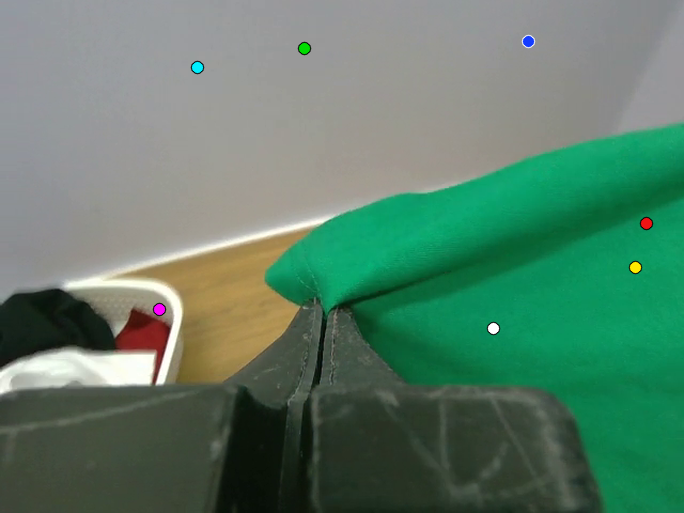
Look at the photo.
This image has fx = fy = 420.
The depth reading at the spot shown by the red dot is eighteen centimetres.
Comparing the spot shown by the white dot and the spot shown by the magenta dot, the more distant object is the spot shown by the magenta dot.
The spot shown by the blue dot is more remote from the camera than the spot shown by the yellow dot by forty-seven centimetres.
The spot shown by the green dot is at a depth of fifty-five centimetres.
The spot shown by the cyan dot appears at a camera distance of fifty-three centimetres.
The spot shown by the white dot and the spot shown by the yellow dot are seven centimetres apart.
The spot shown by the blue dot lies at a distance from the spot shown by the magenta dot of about sixty-nine centimetres.
